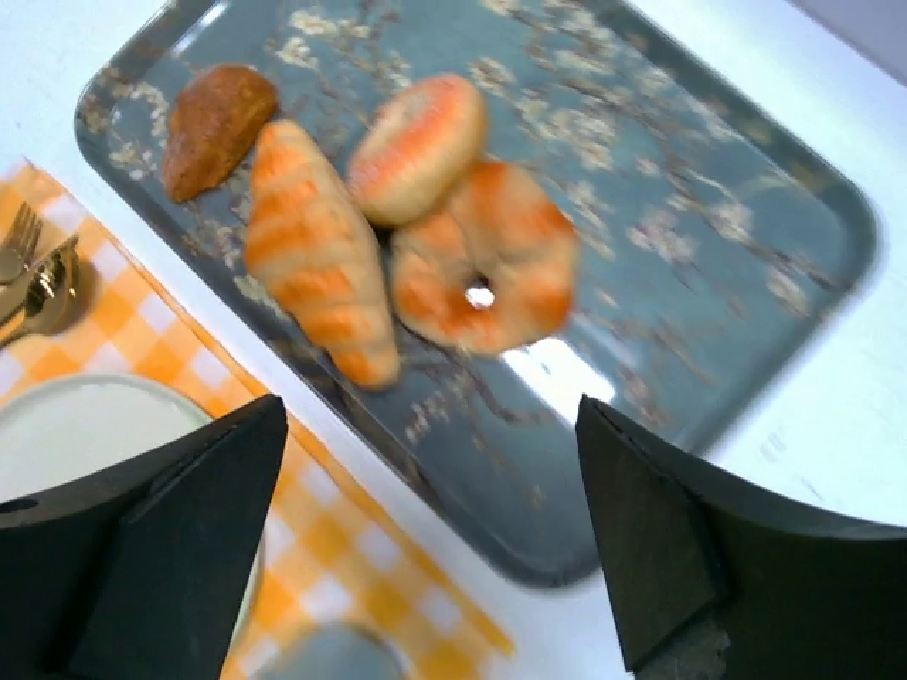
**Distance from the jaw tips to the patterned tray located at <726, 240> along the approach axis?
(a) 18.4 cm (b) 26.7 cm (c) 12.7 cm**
(a)

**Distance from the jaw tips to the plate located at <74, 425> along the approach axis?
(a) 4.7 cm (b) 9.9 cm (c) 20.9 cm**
(b)

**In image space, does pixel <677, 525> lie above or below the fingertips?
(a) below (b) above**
(a)

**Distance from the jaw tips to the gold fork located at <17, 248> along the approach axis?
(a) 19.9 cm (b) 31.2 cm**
(a)

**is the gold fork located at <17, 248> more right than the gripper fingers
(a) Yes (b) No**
(b)

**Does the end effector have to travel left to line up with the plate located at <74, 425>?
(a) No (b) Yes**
(b)

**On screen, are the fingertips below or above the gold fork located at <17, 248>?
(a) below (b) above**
(a)

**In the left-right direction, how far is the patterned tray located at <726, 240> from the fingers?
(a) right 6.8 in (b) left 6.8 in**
(a)

